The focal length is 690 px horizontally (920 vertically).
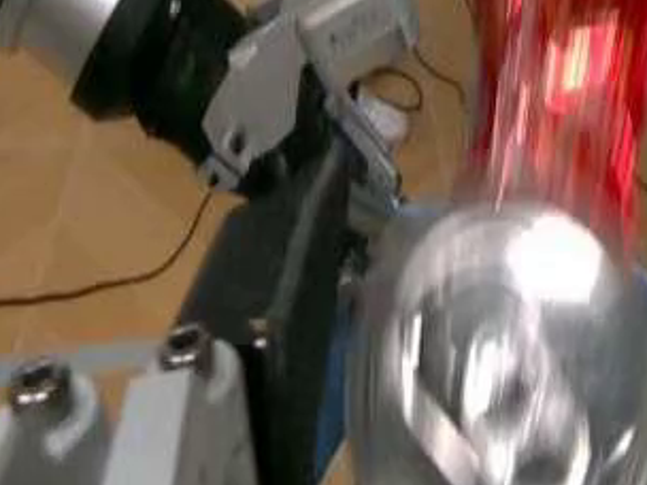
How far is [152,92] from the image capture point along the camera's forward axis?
27.5 cm

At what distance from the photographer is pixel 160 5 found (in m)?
0.263

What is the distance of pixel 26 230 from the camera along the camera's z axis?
58.96 inches

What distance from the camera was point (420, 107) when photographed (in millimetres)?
1644

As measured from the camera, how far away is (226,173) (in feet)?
0.903

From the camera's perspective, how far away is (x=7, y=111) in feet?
5.653

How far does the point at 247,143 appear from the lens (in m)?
0.266

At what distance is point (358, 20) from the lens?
0.253m
